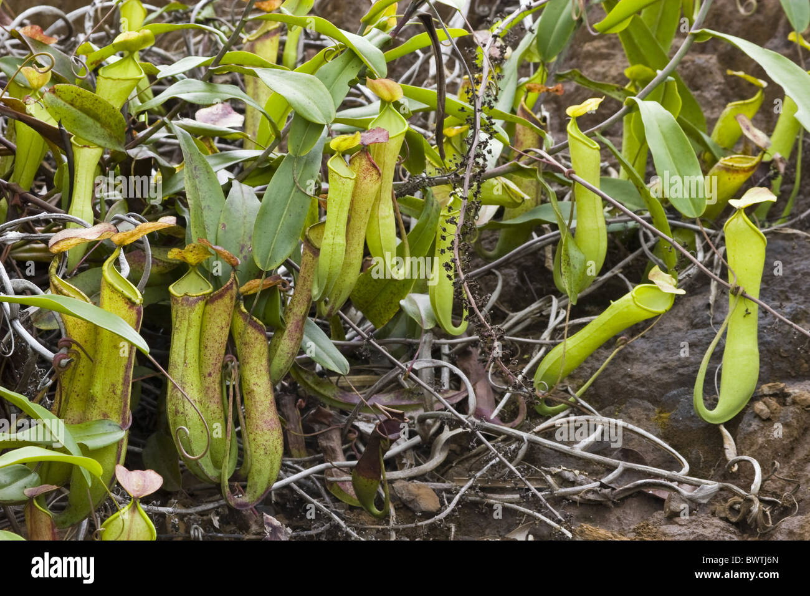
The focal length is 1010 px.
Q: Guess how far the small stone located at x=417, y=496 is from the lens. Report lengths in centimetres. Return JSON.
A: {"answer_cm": 80.2}
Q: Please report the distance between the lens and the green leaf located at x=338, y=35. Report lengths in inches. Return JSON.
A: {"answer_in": 30.3}
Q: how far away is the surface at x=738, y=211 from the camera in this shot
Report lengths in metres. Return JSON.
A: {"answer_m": 0.805}
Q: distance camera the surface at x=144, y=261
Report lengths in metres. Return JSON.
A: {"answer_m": 0.784}
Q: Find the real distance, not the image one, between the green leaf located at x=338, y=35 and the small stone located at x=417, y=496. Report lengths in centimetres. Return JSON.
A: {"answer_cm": 36.4}
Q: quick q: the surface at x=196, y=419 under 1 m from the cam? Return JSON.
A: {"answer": true}
